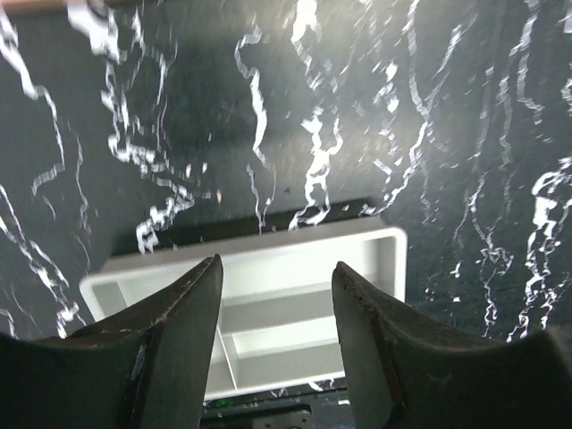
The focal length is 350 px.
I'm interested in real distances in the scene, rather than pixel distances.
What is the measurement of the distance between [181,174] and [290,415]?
11.77 inches

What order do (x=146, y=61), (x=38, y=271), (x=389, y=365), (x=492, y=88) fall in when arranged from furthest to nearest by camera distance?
1. (x=38, y=271)
2. (x=492, y=88)
3. (x=146, y=61)
4. (x=389, y=365)

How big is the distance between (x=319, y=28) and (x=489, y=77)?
0.123 meters

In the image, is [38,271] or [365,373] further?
[38,271]

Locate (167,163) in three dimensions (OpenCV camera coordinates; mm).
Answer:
(-79, -38, 247)

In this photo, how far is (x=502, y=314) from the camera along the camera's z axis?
1.119 feet

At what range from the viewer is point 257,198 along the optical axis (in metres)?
0.265

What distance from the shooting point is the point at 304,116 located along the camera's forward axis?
241 millimetres

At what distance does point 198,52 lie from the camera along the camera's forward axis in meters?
0.218

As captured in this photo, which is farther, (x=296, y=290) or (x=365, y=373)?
(x=296, y=290)

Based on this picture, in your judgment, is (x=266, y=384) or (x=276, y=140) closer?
(x=276, y=140)

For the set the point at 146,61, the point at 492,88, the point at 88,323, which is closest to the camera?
the point at 146,61

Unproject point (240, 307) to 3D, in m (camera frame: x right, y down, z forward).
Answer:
(-0.033, 0.078, 0.304)

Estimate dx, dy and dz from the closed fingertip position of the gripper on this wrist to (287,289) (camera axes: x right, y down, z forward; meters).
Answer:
(0.009, 0.043, 0.154)

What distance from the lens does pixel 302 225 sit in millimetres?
279

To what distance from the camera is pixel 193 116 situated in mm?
235

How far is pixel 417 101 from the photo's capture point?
242mm

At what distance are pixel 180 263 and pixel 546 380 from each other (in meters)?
0.238

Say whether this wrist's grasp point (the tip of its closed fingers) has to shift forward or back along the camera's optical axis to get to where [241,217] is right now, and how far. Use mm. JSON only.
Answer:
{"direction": "forward", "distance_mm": 122}

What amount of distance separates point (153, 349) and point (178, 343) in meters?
0.017

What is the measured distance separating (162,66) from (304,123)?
99 millimetres

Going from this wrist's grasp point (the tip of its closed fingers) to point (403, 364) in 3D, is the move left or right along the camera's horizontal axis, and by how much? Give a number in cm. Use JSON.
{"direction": "right", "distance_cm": 2.3}

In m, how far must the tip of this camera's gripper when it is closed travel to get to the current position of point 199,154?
0.128

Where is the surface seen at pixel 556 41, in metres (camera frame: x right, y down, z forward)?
(0.185, -0.117, 0.232)

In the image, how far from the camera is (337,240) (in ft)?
0.815

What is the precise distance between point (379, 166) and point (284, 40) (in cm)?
11.1

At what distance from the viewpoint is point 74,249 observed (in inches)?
10.70
